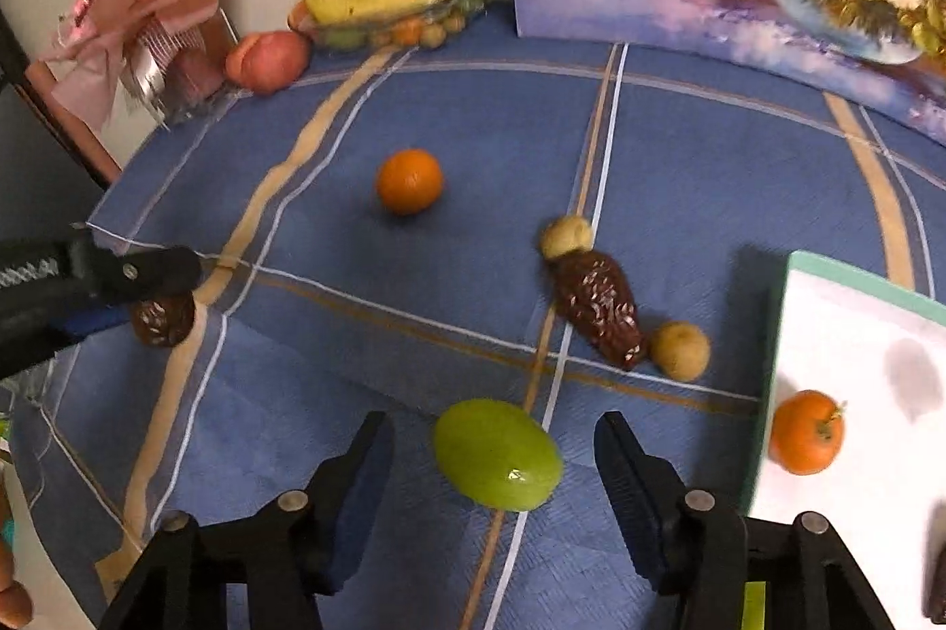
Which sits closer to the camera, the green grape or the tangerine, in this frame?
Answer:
The green grape.
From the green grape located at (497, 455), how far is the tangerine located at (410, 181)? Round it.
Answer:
6 in.
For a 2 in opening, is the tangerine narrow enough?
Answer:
Yes.
